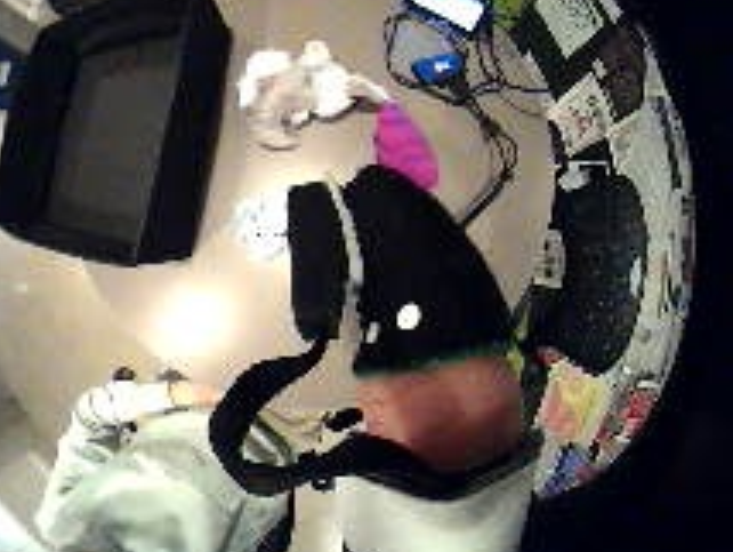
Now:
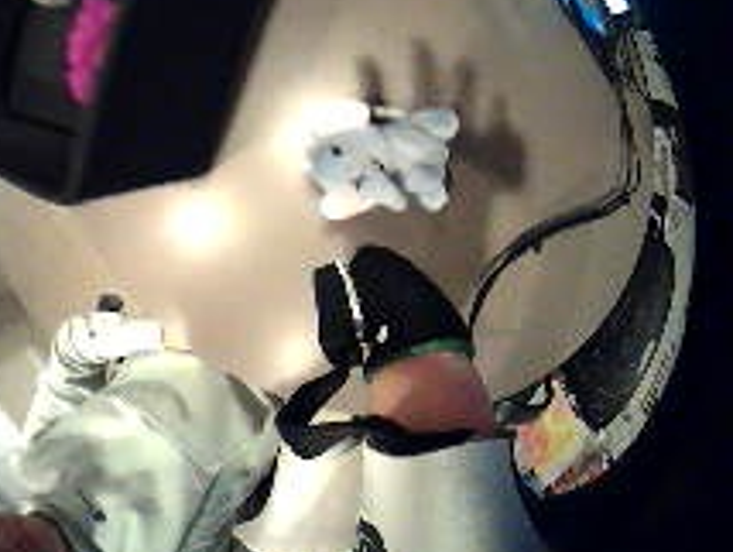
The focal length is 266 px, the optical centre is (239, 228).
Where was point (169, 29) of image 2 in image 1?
[167, 186]
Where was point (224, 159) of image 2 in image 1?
[203, 240]
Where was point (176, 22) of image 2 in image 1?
[170, 183]
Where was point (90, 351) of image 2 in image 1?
[108, 413]
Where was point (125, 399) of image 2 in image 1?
[145, 455]
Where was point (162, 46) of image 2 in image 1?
[165, 194]
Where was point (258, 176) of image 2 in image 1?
[227, 253]
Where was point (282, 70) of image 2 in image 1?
[225, 191]
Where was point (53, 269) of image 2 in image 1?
[55, 369]
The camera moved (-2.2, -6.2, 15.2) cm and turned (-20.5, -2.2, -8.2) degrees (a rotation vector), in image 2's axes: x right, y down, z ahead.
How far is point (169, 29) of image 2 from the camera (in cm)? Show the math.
Same point in image 1: (167, 186)
Lens distortion: too large to triangulate
Depth by eye ≈ 10.2 cm
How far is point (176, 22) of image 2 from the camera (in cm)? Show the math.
Same point in image 1: (170, 183)
Lens distortion: too large to triangulate
Depth by eye ≈ 10.3 cm
